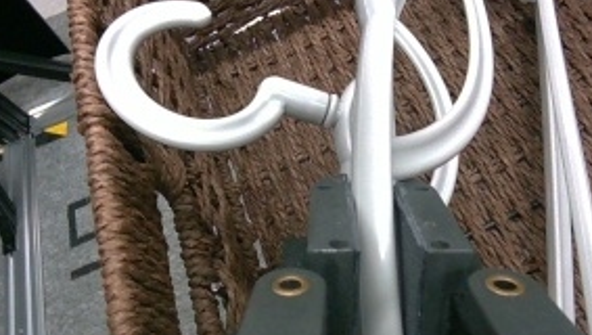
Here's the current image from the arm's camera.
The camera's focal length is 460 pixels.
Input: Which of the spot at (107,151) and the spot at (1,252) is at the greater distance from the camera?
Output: spot at (1,252)
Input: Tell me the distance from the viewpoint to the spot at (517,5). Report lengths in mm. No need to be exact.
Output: 260
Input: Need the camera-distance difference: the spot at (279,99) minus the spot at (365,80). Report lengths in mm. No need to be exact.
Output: 43
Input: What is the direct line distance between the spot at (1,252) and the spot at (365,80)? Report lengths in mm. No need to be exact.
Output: 1249
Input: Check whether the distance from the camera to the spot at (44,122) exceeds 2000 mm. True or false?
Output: False
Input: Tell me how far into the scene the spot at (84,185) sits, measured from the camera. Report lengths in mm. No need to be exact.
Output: 1175
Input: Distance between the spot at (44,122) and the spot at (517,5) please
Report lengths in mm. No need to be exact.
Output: 1344
